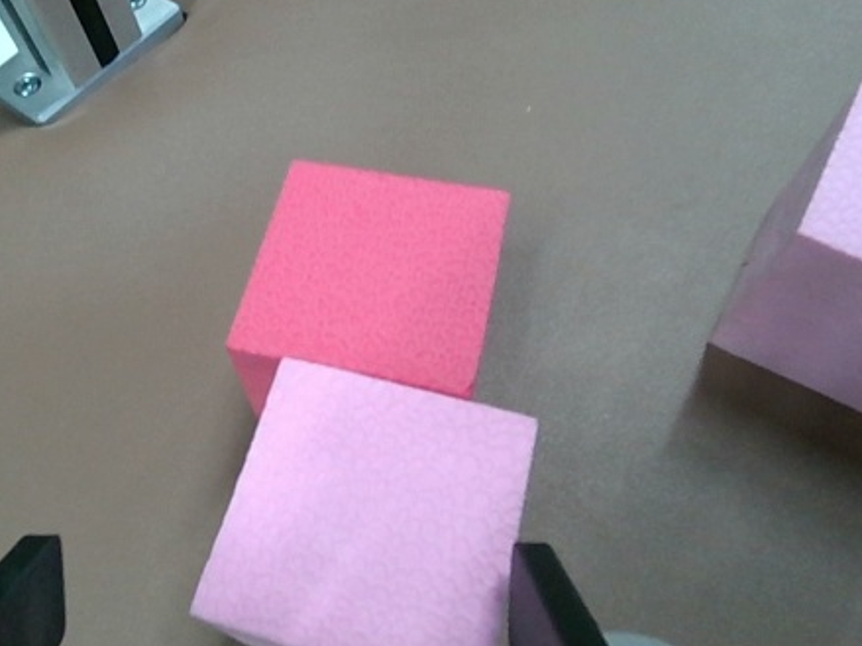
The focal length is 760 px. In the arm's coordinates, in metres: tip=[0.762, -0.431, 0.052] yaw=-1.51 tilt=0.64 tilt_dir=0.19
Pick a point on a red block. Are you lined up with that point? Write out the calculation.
Red block: pixel (381, 273)
Where the gripper would land, going straight down: (287, 581)
Offset right in the image ≈ 0.024 m
Offset up in the image ≈ 0.072 m
Image right, in the arm's axes = (cos(yaw), sin(yaw)) = (cos(-1.51), sin(-1.51)) = (0.061, -0.998)
Image up, in the arm's axes = (-sin(yaw), cos(yaw)) = (0.998, 0.061)
Move = offset right × image right + offset up × image up = 0.024 × (0.061, -0.998) + 0.072 × (0.998, 0.061) = (0.073, -0.020) m
Goal = tip + move = (0.762, -0.431) + (0.073, -0.020) = (0.835, -0.451) m
Distance to move = √(0.073² + (-0.020)²) = 0.076 m
Lined up (within 0.02 m)? 0.076 ≥ 0.02, so no
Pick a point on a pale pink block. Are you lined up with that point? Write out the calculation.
Pale pink block: pixel (370, 560)
Where the gripper would land, going straight down: (287, 581)
Offset right in the image ≈ 0.019 m
Offset up in the image ≈ 0.002 m
Image right, in the arm's axes = (cos(yaw), sin(yaw)) = (cos(-1.51), sin(-1.51)) = (0.061, -0.998)
Image up, in the arm's axes = (-sin(yaw), cos(yaw)) = (0.998, 0.061)
Move = offset right × image right + offset up × image up = 0.019 × (0.061, -0.998) + 0.002 × (0.998, 0.061) = (0.003, -0.019) m
Goal = tip + move = (0.762, -0.431) + (0.003, -0.019) = (0.765, -0.450) m
Distance to move = √(0.003² + (-0.019)²) = 0.019 m
Lined up (within 0.02 m)? 0.019 < 0.02, so yes
